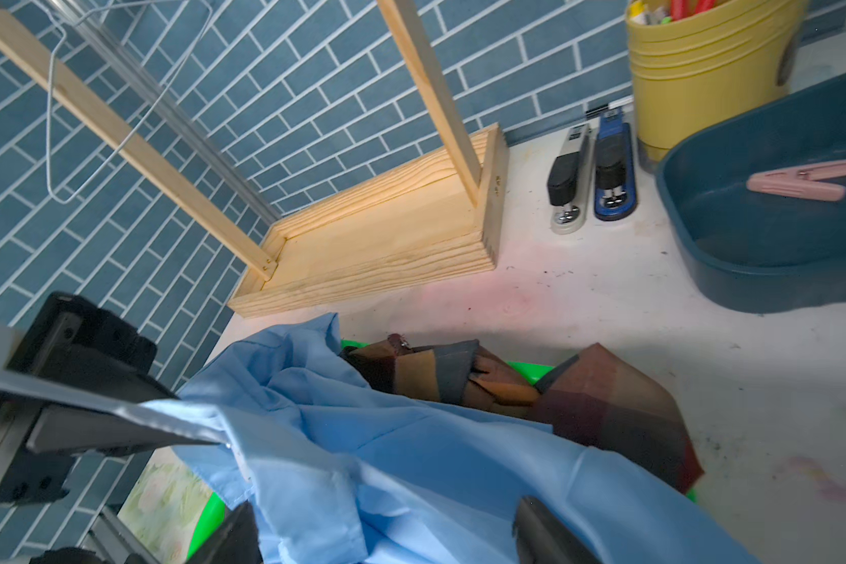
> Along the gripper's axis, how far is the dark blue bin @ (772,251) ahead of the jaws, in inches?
8.6 inches
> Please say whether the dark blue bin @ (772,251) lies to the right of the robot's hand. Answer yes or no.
yes
